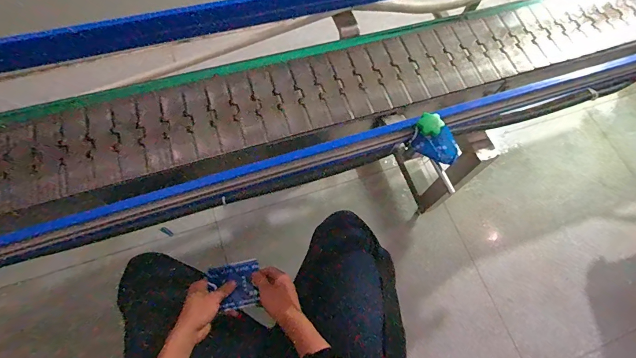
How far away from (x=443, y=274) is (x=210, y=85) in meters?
0.974

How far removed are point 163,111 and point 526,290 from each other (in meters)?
1.284

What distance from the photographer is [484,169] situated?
1318mm

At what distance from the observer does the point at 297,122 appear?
1.966 ft

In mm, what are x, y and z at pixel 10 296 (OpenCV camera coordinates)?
(-905, 344, 1035)

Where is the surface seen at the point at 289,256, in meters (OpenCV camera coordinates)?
(-0.096, 0.261, 1.188)

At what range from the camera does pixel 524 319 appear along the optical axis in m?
1.226

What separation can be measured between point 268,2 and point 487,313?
108.8cm

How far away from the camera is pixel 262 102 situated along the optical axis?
616mm

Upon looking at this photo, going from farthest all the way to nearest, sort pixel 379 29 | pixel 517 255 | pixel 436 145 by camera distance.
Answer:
pixel 517 255 > pixel 379 29 > pixel 436 145

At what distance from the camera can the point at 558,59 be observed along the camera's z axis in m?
0.710

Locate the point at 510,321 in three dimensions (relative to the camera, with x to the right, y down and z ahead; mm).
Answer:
(671, 496, 1225)

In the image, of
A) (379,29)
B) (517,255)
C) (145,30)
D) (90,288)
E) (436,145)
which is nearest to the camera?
(436,145)

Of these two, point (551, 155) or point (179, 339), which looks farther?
point (551, 155)

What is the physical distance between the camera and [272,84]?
2.070 ft

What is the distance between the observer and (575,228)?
123.2cm

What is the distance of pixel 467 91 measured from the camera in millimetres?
661

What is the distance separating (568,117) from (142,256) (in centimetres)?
166.6

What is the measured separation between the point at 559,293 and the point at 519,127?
2.113 feet

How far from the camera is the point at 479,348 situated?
42.92 inches

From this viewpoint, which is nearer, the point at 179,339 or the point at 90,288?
the point at 179,339

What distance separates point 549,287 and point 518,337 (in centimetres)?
20.3

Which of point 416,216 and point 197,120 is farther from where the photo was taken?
point 416,216
